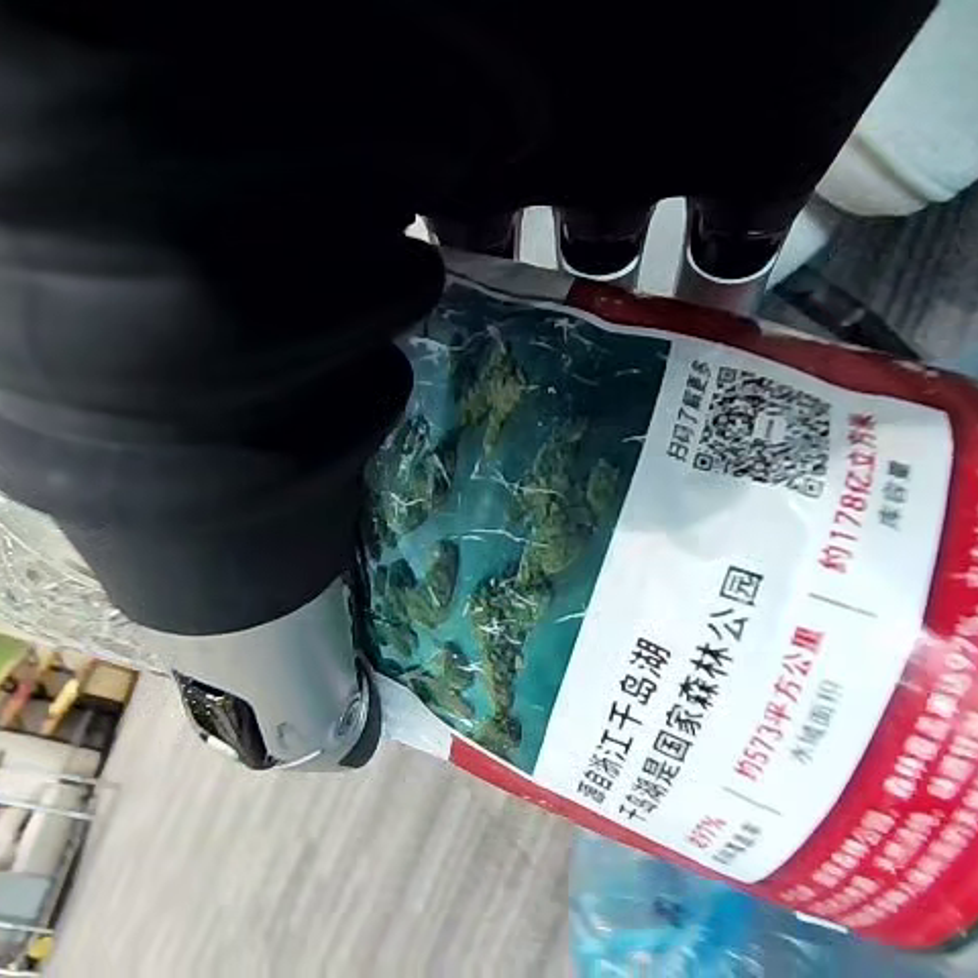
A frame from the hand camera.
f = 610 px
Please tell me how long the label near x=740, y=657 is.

0.064 m

